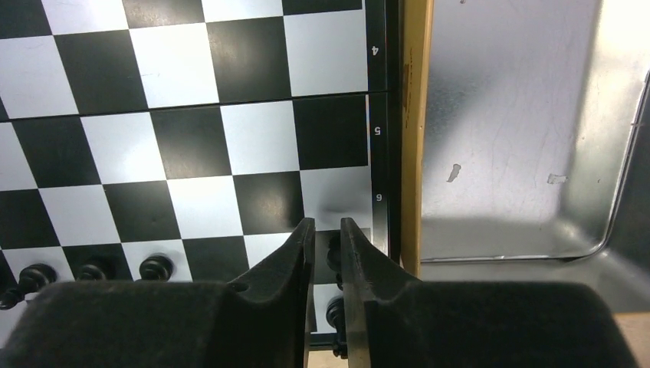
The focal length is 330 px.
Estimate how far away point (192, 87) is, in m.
0.141
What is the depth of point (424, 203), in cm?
17.2
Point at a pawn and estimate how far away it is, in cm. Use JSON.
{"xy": [156, 266], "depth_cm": 16.6}
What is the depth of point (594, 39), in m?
0.146
